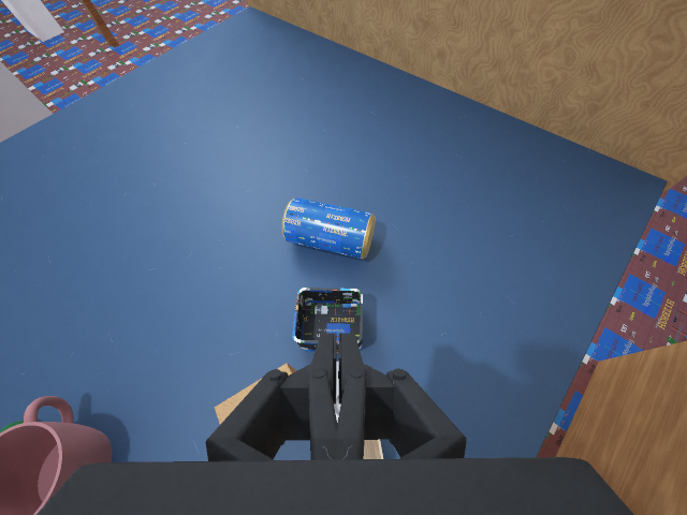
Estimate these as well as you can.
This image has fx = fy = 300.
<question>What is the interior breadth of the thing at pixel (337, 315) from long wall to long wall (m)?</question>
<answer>0.061</answer>
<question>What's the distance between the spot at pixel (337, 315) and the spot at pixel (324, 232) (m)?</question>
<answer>0.113</answer>
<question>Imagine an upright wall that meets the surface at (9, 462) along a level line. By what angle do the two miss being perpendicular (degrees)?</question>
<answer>85</answer>
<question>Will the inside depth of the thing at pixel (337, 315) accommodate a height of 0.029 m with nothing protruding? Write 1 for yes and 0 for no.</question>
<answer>1</answer>
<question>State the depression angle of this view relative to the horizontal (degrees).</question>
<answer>62</answer>
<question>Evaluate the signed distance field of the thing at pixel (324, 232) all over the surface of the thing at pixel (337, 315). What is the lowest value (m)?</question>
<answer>0.055</answer>
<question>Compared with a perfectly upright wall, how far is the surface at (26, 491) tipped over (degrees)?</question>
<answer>11</answer>
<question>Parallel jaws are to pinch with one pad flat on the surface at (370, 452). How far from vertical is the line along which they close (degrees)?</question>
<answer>0</answer>
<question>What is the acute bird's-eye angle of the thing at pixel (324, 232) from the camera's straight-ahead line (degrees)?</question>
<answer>69</answer>
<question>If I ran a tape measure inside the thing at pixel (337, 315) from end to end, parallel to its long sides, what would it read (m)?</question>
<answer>0.074</answer>
